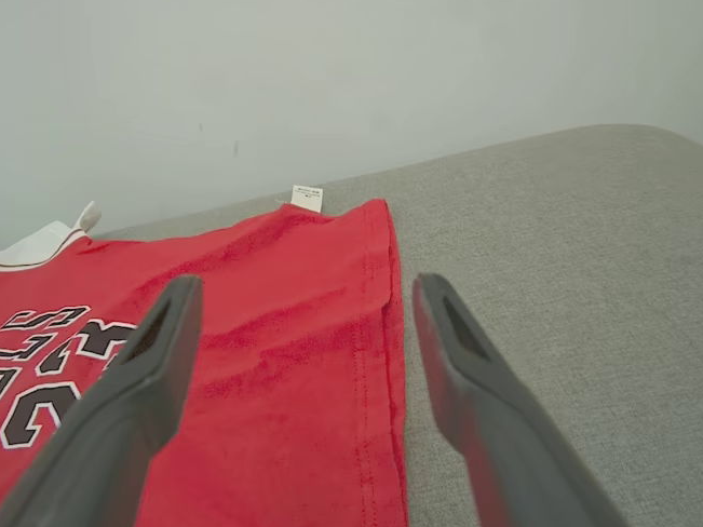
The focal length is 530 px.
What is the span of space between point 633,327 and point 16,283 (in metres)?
0.427

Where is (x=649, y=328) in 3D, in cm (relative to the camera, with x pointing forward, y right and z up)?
(28.5, 15.5, -3.4)

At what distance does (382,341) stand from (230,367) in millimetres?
83

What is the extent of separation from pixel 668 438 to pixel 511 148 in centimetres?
32.2

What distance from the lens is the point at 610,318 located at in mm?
294

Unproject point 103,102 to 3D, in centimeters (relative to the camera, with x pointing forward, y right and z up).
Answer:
(57.0, -27.9, 18.2)

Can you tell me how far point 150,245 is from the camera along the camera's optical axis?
41.4 cm

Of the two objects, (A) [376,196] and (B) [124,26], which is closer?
(A) [376,196]

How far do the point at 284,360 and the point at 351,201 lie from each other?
0.188m

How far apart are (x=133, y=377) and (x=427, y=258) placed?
28.6 cm

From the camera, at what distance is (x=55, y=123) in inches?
22.66

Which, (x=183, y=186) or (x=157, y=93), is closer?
(x=157, y=93)

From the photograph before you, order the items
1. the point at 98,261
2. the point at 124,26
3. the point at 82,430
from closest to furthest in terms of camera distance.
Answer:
the point at 82,430
the point at 98,261
the point at 124,26

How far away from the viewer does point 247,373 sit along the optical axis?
28.2cm

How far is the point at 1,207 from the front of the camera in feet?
2.047

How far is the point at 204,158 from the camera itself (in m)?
0.621

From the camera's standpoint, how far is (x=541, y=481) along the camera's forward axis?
0.221ft

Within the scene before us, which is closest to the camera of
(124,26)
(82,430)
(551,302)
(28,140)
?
(82,430)

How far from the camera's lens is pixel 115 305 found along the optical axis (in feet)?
1.129

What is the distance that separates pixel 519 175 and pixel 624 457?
256 millimetres

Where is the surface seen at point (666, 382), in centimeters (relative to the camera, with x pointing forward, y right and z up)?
(25.8, 14.8, -5.6)

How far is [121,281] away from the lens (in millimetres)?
378

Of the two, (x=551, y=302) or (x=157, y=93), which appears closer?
(x=551, y=302)
